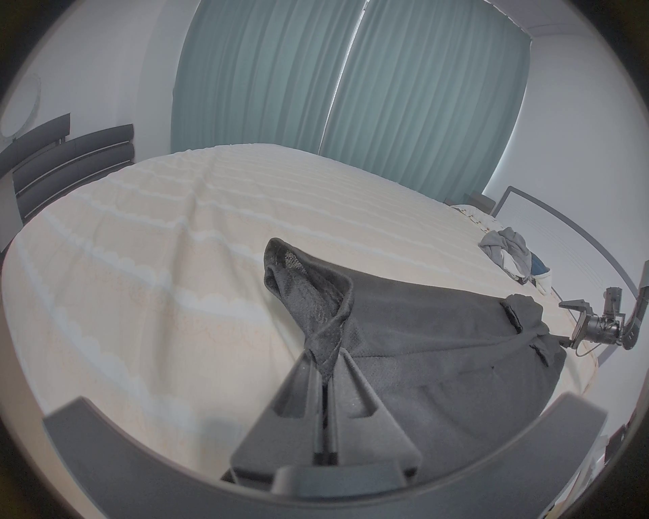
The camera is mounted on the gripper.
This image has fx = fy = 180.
Checking: how far is point (337,113) from my camera right now?
1. 377 mm
2. 1175 mm
3. 666 mm
Answer: 2
Work out whether point (212,250) or point (213,192) is the more distant one.
1. point (212,250)
2. point (213,192)
Answer: 2
How far is point (213,192) from point (315,152)?
1. 2091 mm
2. 1407 mm
Answer: 2
Determine whether point (401,318) or point (242,183) is closer to the camera.
1. point (401,318)
2. point (242,183)
Answer: 1
Is it the case that point (222,230) is closer to the camera than point (315,152)?
1. No
2. Yes
Answer: 2
